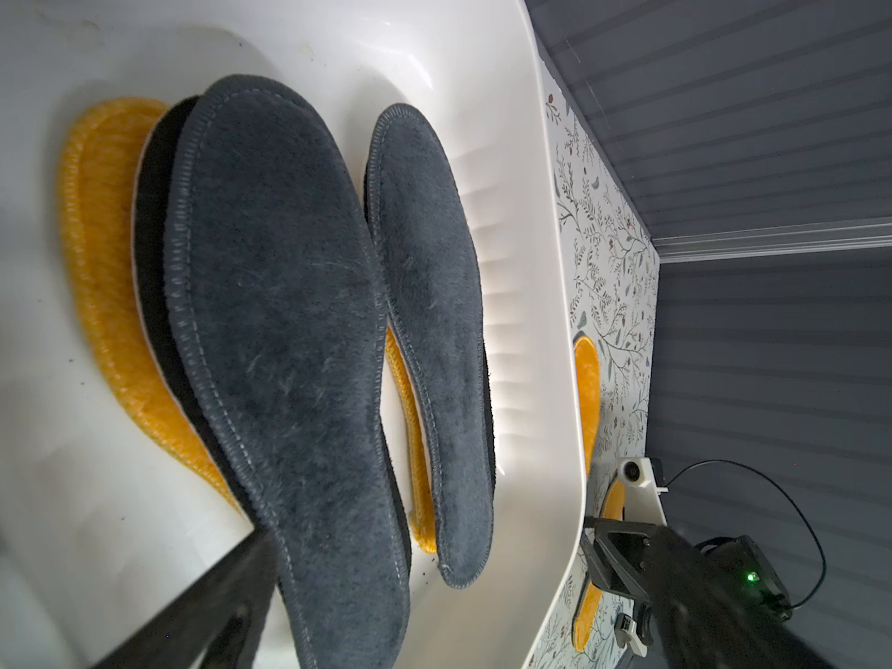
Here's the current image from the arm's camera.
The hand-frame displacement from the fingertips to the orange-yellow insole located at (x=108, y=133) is 0.112m to the left, 0.088m up and 0.071m forward.
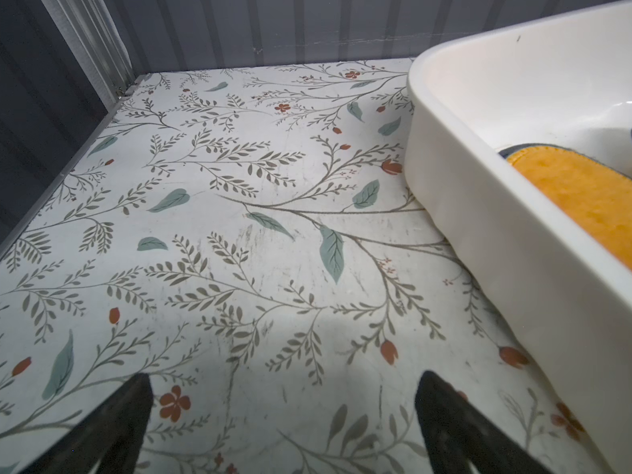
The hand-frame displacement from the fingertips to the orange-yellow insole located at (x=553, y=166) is 0.148m to the right, 0.052m up and 0.084m forward.
